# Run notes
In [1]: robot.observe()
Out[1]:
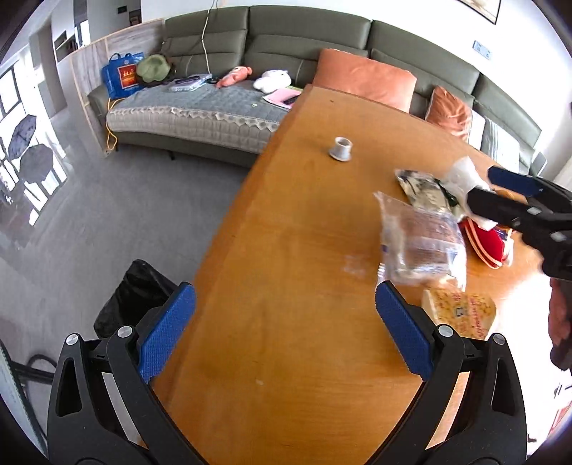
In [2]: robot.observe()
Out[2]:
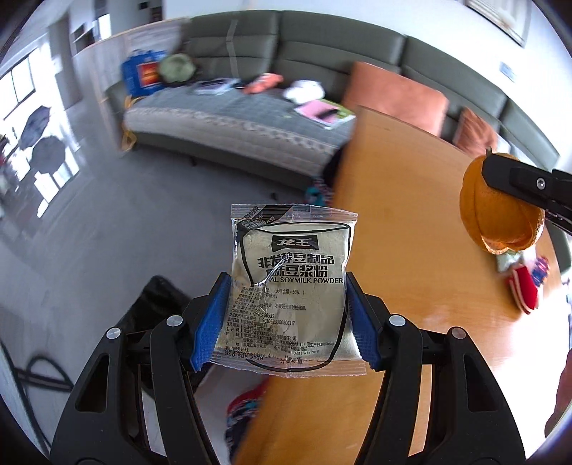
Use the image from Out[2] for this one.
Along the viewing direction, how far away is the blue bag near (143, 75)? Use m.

The blue bag near (143, 75) sits about 0.963 m away.

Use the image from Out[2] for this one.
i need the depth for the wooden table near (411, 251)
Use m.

0.233 m from the camera.

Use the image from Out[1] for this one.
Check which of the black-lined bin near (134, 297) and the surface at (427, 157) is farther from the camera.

My answer is the black-lined bin near (134, 297).

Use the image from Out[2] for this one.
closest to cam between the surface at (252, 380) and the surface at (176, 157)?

The surface at (252, 380) is nearer the lens.

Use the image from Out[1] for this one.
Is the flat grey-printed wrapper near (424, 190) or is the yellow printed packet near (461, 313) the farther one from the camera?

The flat grey-printed wrapper.

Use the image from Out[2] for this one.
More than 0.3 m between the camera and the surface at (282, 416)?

No.

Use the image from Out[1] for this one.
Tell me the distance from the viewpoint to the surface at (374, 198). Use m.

Around 0.275 m.

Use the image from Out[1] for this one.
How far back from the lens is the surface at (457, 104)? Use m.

Estimated at 0.810 m.

